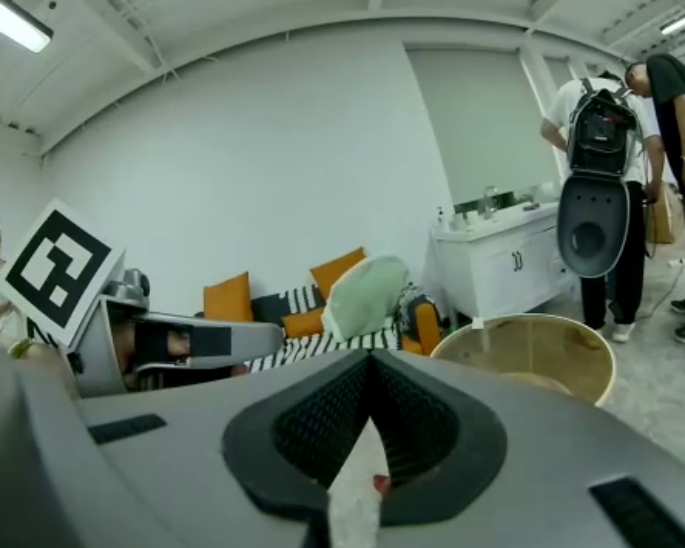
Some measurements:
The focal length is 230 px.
> So how far away from us is point x=500, y=193 in this picture (m)? Format: JSON
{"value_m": 1.76}
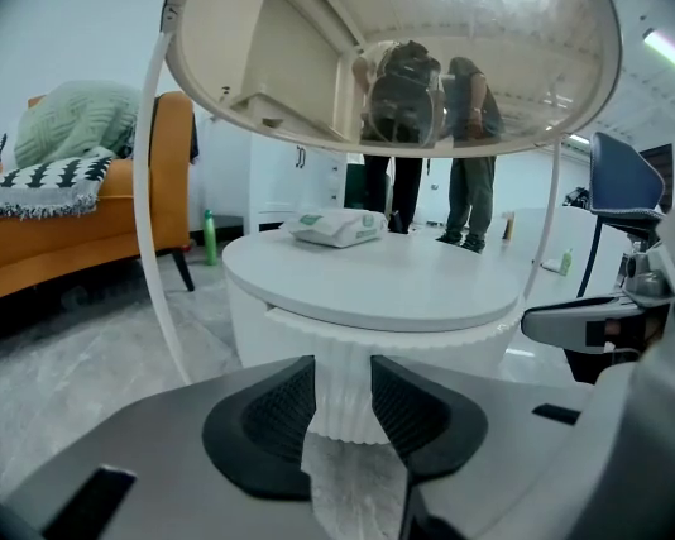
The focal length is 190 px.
> So how far away from us is point x=185, y=268 in this picture (m)? Format: JSON
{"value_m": 0.47}
